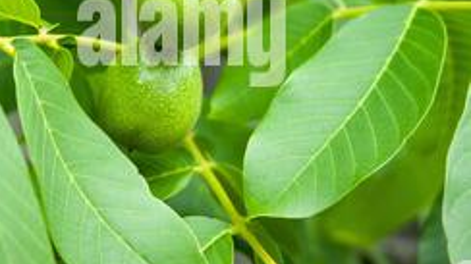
Judging from the image, how far is the green walnut at (x=149, y=105) from the green leaf at (x=4, y=263)? In millimetres, please. No need to be exact. Use a full sentence.

Going straight from the green walnut at (x=149, y=105) to the green leaf at (x=4, y=263) covers 117 mm.

gripper aperture needed for the green walnut at (x=149, y=105)? In millimetres, please. No need to be exact. Use a full sentence.

The real-world width of the green walnut at (x=149, y=105) is close to 40 mm.

